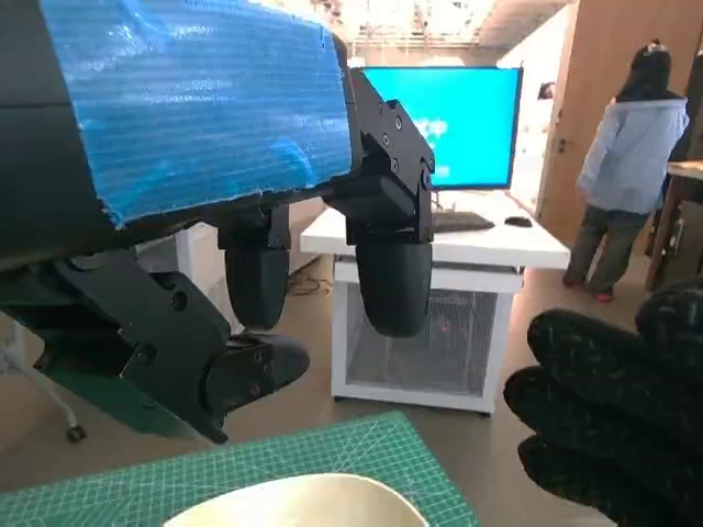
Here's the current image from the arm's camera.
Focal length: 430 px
(1) Depth comparison between the glowing monitor seen at (462, 127) and the spot at (398, 480): which is farther?
A. the spot at (398, 480)
B. the glowing monitor seen at (462, 127)
Solution: B. the glowing monitor seen at (462, 127)
(2) I'm wondering how far the white desk seen at (462, 247) is from the glowing monitor seen at (462, 127).
A. 0.3 m
B. 0.7 m
Solution: A. 0.3 m
(3) Is the white desk seen at (462, 247) in excess of 0.57 m from the lens?
A. No
B. Yes
Solution: B. Yes
